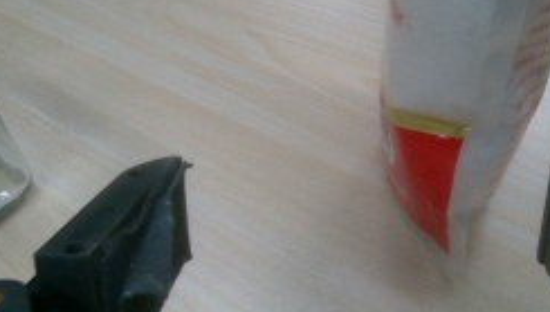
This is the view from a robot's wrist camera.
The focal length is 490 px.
(1) How far back from the lens is point 517,225?
Solution: 184 millimetres
(2) which is nearer, point 214,88 or point 389,286
Solution: point 389,286
(3) Which is nearest the camera out of point 443,113 and point 389,288?
Solution: point 443,113
(4) Give me the depth of point 245,81.
Solution: 269 millimetres
(5) Let me know the depth of point 86,304.
Solution: 65 millimetres
(6) Quick check: how far is point 245,81 from point 389,288?
Solution: 142 millimetres
